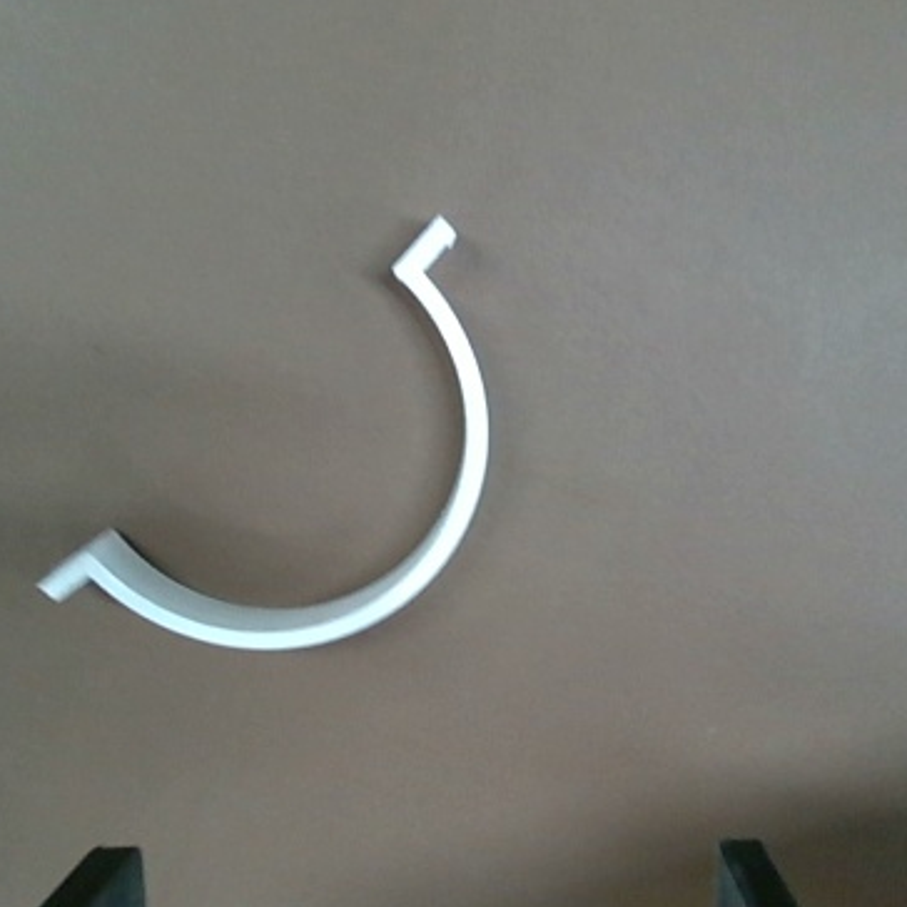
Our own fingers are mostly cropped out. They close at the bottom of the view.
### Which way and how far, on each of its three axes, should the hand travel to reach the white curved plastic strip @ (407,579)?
0.023 metres to the left / 0.016 metres up / 0.193 metres forward

